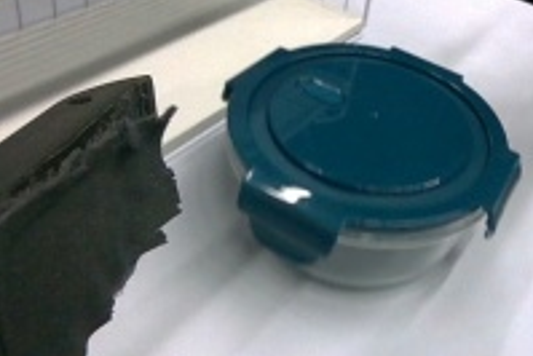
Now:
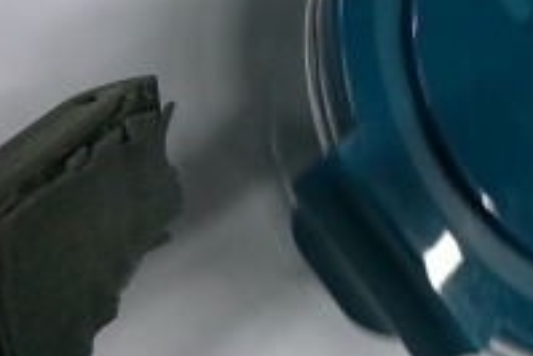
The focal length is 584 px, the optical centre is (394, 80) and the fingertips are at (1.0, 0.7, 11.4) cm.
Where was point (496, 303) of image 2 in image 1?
[347, 211]
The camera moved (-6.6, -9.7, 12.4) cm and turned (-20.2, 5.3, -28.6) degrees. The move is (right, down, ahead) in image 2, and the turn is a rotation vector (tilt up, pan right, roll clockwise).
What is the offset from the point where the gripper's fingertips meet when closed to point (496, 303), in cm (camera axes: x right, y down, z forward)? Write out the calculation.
Match in image 1: (347, 211)
Lens distortion: small
Corrected for the turn = (347, 211) rotated by (20.2, -5.3, 28.6) degrees = (288, -41)
Parallax in y = -41 - 303 = -344 px
Pixels from centre = -41 - 80 = -121 px
Depth = (focal length * move down - pixels from centre * move ahead) / parallax = (584 * (-9.7) - (-121) * 12.4) / (-344) = (-5664.8 - (-1500.4)) / (-344) = -4164.4 / (-344) = 12.1 cm
Right of the camera = (x - centre x) * depth / focal length = (496 - 394) * 12.1 / 584 = 2.1 cm
Down from the camera = (y - centre y) * depth / focal length = (303 - 80) * 12.1 / 584 = 4.6 cm
From the fingertips = (right, down, depth) - fingertips = (2.1, 4.6, 12.1) - (1.0, 0.7, 11.4) = (1.1, 3.9, 0.7) cm
Is that point where the fingertips would close? no
